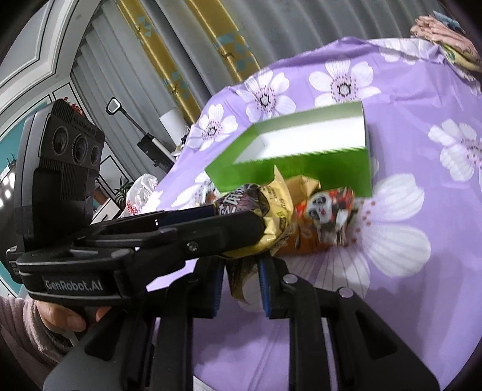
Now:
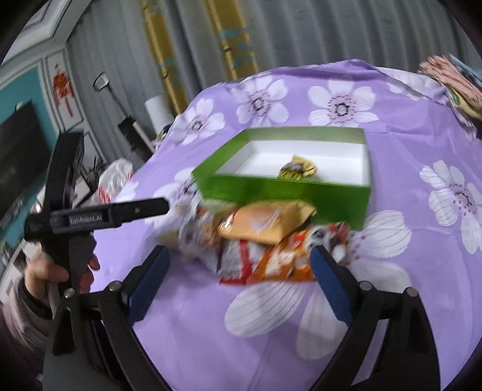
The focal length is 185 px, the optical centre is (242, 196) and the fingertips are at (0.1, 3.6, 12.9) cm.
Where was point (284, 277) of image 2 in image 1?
[293, 249]
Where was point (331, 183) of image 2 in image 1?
[327, 151]
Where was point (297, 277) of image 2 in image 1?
[306, 247]
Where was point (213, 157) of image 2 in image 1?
[224, 153]
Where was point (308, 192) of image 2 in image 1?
[309, 165]
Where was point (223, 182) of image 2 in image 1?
[234, 172]
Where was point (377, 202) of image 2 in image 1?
[386, 168]
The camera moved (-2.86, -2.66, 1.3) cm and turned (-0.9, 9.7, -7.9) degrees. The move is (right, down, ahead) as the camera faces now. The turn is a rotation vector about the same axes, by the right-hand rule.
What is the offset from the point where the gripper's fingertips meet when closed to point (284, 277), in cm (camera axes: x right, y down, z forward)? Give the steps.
Same point in image 1: (293, 249)
Lens distortion: small
Without the rotation = (293, 249) rotated by (0.9, -9.7, 7.9) degrees = (253, 249)
Disparity in x = 253 - 284 = -31 px
Pixels from centre = 253 - 242 = 11 px
Depth = (focal length × move right - pixels from centre × move ahead) / disparity = (185 × (-2.86) - 11 × 1.3) / (-31) = (-529.1 - 14.3) / (-31) = -543.4 / (-31) = 17.5 cm
Right of the camera ≈ 4.3 cm
Down from the camera ≈ 8.4 cm
From the fingertips = (right, down, depth) - fingertips = (4.3, 8.4, 17.5) - (0.1, 3.6, 12.9) = (4.2, 4.8, 4.6) cm
Between the fingers? no
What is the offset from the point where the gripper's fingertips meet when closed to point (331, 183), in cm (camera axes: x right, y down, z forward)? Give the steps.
Same point in image 1: (327, 151)
Lens distortion: large, but it has little effect on this depth
Without the rotation = (327, 151) rotated by (0.9, -9.7, 7.9) degrees = (297, 160)
Disparity in x = 297 - 331 = -34 px
Pixels from centre = 297 - 242 = 55 px
Depth = (focal length × move right - pixels from centre × move ahead) / disparity = (185 × (-2.86) - 55 × 1.3) / (-34) = (-529.1 - 71.5) / (-34) = -600.6 / (-34) = 17.7 cm
Right of the camera ≈ 9.4 cm
Down from the camera ≈ -1.4 cm
From the fingertips = (right, down, depth) - fingertips = (9.4, -1.4, 17.7) - (0.1, 3.6, 12.9) = (9.3, -5.0, 4.8) cm
Between the fingers? no
